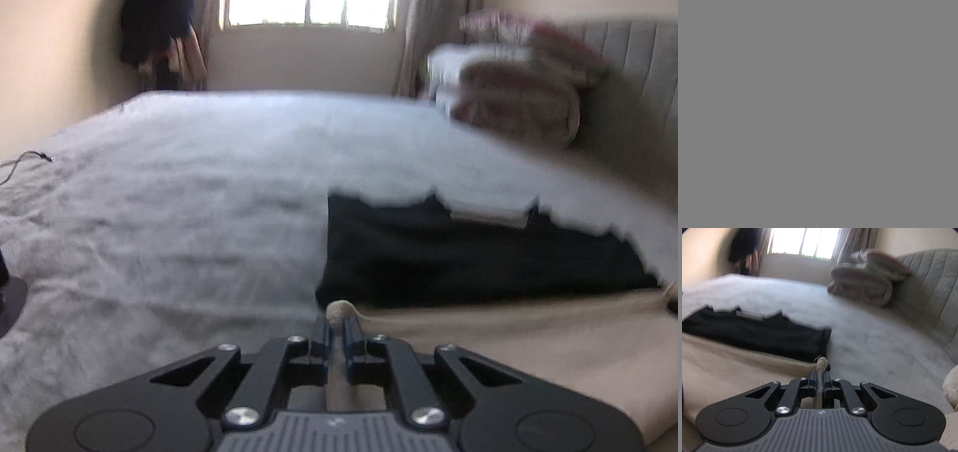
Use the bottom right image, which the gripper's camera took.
Query: Estimate the camera's range to the beige garment at x=733, y=365. Reply in plain English.
Result: Roughly 5.4 in from the viewpoint.
Query: Estimate the camera's range to the point at x=838, y=249. Reply in plain English.
Result: Roughly 72.8 in from the viewpoint.
Query: Estimate the camera's range to the black garment at x=759, y=335. Reply in plain English.
Result: Roughly 8.3 in from the viewpoint.
Query: Estimate the camera's range to the point at x=730, y=305. Reply in plain English.
Result: Roughly 13.7 in from the viewpoint.
Query: Estimate the camera's range to the point at x=846, y=257. Reply in plain English.
Result: Roughly 71.7 in from the viewpoint.
Query: Estimate the camera's range to the point at x=793, y=269. Reply in plain English.
Result: Roughly 81.2 in from the viewpoint.
